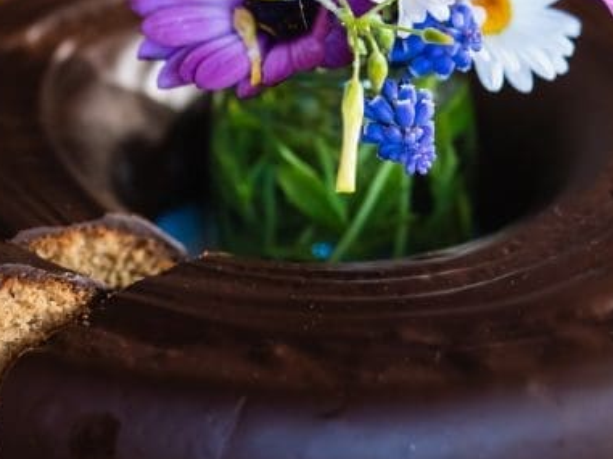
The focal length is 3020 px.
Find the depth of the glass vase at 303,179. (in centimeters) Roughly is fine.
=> 59 cm
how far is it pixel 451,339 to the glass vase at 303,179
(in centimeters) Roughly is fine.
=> 6 cm
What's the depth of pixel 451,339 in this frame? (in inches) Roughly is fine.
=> 22 in
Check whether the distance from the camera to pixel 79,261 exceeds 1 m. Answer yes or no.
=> no
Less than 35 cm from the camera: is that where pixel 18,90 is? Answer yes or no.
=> no
